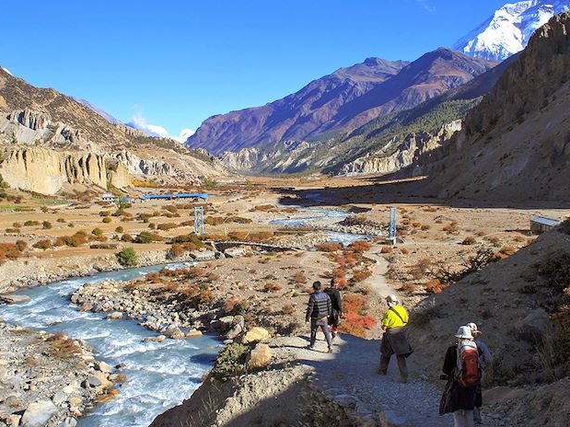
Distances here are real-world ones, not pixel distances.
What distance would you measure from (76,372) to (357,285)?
15125mm

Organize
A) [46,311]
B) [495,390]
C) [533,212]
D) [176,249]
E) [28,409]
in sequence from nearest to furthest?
[495,390], [28,409], [46,311], [176,249], [533,212]

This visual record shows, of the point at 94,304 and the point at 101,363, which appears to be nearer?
the point at 101,363

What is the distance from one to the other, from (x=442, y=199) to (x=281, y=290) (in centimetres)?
5356

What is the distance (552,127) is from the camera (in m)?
63.8

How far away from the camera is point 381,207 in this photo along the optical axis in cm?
7105

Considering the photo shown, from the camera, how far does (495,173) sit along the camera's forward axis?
6905 centimetres

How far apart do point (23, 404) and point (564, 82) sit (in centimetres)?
7743

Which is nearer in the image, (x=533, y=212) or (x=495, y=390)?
(x=495, y=390)

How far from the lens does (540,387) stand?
28.9 feet

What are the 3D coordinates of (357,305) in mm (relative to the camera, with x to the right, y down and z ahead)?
(3283, 4149, 24092)

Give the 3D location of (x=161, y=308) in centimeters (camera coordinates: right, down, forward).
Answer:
(-633, 489, 2697)

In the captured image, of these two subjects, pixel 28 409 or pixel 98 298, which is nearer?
pixel 28 409

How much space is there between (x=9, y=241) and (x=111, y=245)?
8065 mm

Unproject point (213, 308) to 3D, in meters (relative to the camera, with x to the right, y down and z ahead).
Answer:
(-3.54, 4.69, 25.94)

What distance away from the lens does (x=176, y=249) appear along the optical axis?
142ft

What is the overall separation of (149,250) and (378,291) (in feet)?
72.6

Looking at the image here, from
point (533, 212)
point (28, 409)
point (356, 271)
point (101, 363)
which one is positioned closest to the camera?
point (28, 409)

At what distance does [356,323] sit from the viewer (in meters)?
21.2

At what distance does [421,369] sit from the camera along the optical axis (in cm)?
1234

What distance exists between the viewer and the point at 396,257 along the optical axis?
120ft

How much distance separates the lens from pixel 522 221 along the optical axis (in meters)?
47.7

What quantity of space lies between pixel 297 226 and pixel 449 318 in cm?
4615
